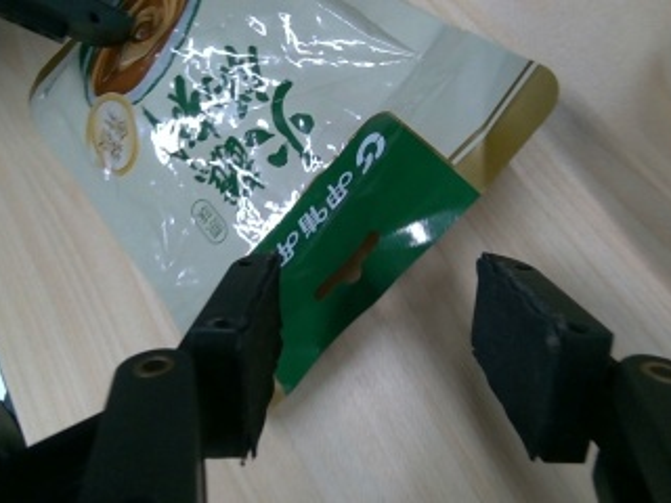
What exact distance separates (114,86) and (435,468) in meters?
0.17

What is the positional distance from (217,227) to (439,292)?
3.10 inches

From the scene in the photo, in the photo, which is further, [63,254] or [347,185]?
[63,254]

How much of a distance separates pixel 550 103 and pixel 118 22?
0.468 ft

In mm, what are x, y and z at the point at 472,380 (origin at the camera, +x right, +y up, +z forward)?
(38, -36, 127)

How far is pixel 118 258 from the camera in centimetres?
17.4

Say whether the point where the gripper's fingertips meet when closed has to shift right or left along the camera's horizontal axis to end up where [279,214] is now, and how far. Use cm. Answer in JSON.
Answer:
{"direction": "left", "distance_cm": 2.6}

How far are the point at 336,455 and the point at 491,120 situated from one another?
0.11 metres

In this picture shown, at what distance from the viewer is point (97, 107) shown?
0.18 metres

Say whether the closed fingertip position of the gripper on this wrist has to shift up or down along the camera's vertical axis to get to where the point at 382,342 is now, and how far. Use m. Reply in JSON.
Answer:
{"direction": "down", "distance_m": 0.021}

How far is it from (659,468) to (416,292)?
85mm

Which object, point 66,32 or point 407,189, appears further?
point 66,32

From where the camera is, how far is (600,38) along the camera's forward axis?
12.1 cm

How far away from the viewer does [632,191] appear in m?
0.12

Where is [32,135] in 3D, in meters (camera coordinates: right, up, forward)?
(-0.132, 0.051, 0.196)

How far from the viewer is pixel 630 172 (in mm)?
117

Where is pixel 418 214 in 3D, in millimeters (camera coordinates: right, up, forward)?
(22, 10, 123)

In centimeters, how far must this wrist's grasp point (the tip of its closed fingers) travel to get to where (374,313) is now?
2.9

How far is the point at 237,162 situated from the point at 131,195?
49mm

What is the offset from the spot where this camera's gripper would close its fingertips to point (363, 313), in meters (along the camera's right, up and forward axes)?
(0.000, -0.012, 0.027)

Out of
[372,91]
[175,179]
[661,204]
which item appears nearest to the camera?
[661,204]

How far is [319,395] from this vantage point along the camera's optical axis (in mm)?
142

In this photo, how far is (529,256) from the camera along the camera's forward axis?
12.4 centimetres

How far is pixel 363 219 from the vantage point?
5.07 inches

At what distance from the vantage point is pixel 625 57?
119mm

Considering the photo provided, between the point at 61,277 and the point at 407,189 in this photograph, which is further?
the point at 61,277

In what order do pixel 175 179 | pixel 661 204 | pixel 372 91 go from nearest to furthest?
pixel 661 204
pixel 372 91
pixel 175 179
